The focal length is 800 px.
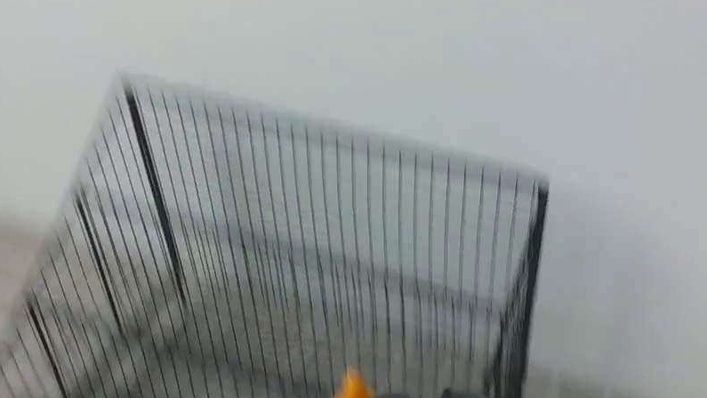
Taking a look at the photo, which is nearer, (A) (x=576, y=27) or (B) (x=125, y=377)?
(A) (x=576, y=27)

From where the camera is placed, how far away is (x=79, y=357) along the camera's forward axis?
2.722ft

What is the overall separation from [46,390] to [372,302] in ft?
1.077

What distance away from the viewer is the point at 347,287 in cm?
79.3

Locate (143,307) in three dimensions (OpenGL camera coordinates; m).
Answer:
(-0.224, -0.117, -0.874)

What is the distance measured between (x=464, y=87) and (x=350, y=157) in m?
0.133

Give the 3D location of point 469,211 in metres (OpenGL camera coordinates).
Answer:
(0.097, -0.010, -0.676)

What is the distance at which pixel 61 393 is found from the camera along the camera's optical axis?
2.508 ft

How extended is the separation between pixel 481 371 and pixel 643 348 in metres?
0.151

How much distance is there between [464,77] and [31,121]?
19.15 inches

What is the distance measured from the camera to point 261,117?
0.720 m

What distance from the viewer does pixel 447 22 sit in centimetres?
58.7

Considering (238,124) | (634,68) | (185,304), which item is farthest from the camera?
(185,304)

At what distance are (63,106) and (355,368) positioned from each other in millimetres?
387

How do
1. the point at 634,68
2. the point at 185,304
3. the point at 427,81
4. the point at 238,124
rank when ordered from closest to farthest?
the point at 634,68 → the point at 427,81 → the point at 238,124 → the point at 185,304

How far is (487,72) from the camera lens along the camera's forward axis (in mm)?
596

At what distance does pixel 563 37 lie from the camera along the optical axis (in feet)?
1.819

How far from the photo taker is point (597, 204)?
2.026 ft

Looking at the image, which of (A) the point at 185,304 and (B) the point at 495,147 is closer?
(B) the point at 495,147

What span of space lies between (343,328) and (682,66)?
16.79 inches

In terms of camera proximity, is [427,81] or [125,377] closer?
[427,81]

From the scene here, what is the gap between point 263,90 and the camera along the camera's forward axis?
0.701 metres

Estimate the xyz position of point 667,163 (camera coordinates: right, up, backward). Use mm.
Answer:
(226, 26, -572)
